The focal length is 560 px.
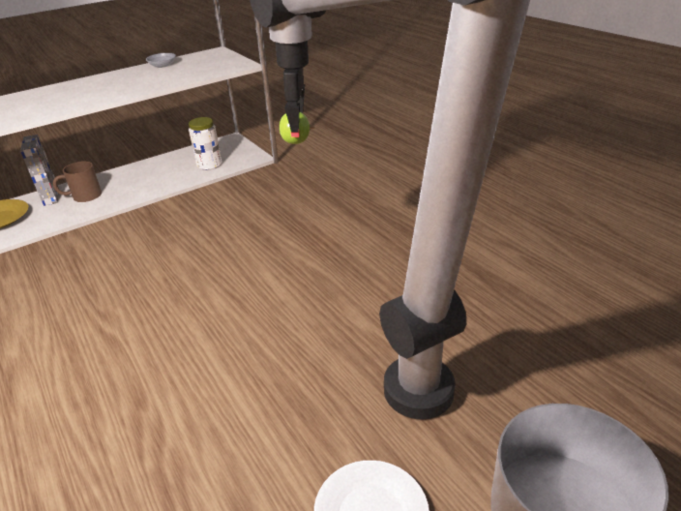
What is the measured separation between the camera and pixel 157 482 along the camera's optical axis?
0.842m

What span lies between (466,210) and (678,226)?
0.923 metres

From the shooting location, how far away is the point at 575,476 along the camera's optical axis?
0.817 metres

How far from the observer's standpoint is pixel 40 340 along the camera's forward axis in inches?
43.92

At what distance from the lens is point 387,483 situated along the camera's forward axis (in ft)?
2.679

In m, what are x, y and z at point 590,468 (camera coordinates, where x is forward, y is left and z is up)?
(0.826, -0.370, -0.316)

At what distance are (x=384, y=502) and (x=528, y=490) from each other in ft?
0.685

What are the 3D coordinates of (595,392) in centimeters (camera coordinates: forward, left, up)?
(94.6, -43.1, -23.2)

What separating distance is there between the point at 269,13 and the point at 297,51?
0.271 feet

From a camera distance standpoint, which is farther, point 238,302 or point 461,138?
point 238,302

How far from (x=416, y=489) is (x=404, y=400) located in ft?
0.482

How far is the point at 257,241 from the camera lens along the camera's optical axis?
137.1cm

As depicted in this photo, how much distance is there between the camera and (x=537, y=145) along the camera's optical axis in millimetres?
1727

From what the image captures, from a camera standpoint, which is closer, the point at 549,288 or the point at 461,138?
the point at 461,138

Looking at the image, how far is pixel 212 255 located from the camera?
4.371 ft

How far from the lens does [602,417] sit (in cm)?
77.4

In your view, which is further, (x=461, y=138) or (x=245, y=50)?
(x=245, y=50)
